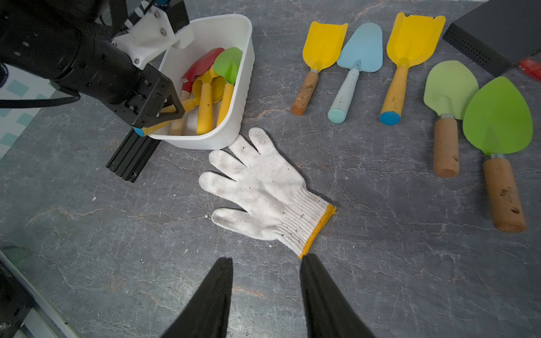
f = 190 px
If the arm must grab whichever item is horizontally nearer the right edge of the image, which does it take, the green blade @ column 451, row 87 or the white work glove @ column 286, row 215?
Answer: The green blade.
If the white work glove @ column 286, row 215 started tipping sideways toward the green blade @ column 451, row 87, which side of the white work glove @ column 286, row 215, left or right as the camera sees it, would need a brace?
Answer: Right.
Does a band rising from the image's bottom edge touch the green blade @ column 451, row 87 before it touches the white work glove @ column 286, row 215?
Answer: No.
